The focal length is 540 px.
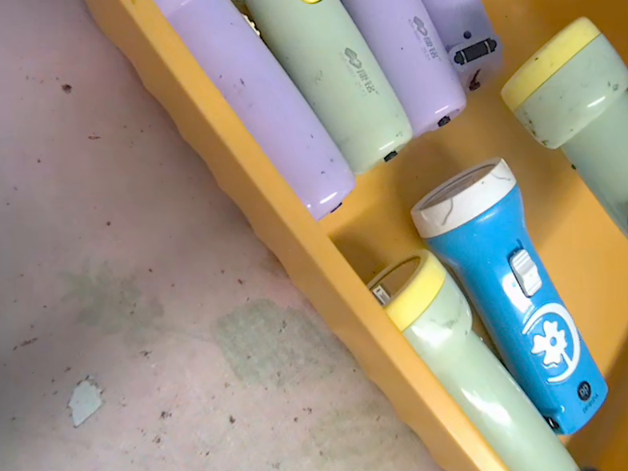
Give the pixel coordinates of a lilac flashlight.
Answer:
[236,58]

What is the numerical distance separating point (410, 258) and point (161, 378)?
0.326 ft

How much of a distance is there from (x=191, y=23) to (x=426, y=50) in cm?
9.7

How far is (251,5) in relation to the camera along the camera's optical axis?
22.0 cm

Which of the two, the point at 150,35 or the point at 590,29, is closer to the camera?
the point at 150,35

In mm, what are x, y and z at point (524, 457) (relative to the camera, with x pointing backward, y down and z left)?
(-206, 80, -82)

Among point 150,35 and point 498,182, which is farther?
point 498,182

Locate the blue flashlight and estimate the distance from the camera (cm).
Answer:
[519,309], 22.1 cm

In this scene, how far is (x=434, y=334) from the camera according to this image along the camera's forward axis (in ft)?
0.659

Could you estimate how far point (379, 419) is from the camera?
0.761 ft

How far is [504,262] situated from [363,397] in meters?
0.078

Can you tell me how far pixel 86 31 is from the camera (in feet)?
0.735

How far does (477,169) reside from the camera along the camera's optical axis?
9.03 inches

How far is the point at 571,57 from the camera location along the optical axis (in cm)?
20.1

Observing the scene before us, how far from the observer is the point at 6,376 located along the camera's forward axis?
19.4 centimetres

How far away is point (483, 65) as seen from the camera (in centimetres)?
24.8

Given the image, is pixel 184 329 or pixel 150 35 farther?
pixel 184 329

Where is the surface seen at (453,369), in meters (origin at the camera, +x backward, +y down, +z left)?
(-0.202, 0.047, -0.054)

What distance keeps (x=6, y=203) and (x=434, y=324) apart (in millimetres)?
154
